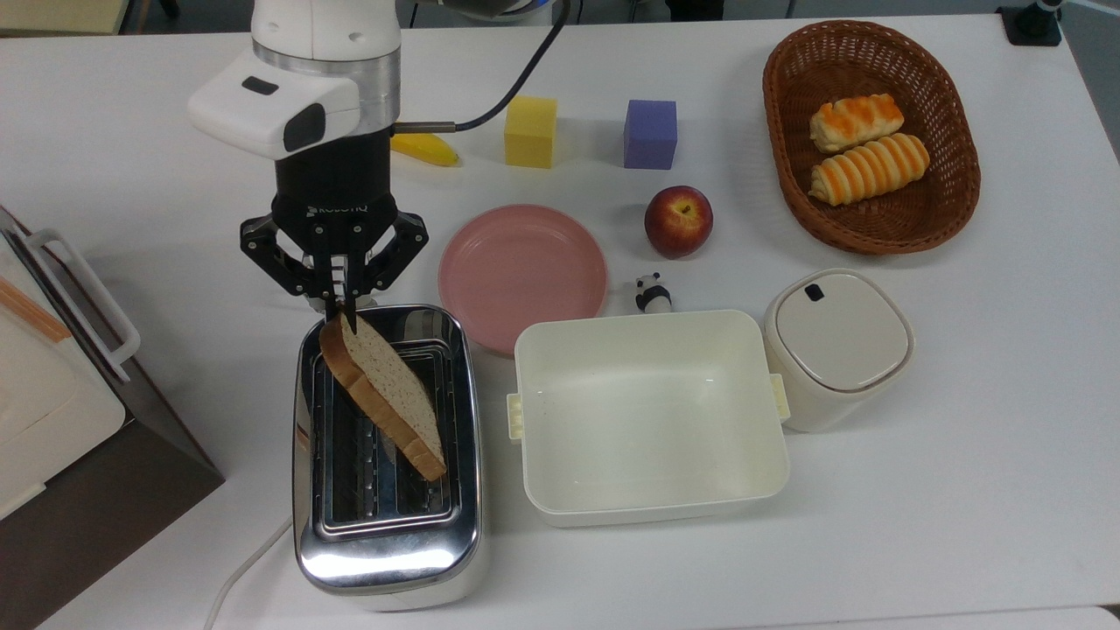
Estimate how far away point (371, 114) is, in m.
0.476
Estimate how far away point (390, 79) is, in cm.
47.7
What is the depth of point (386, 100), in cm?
48.1
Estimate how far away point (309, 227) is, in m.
0.535
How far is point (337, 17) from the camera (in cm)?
43.4
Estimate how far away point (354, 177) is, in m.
0.500
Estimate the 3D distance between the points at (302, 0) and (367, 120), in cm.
7.6
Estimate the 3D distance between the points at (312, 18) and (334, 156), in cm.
8.5
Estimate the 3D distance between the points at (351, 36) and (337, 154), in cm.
7.5
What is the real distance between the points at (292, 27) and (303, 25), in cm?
0.6
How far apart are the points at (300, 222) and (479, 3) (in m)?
0.191
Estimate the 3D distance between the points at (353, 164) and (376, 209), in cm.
5.6
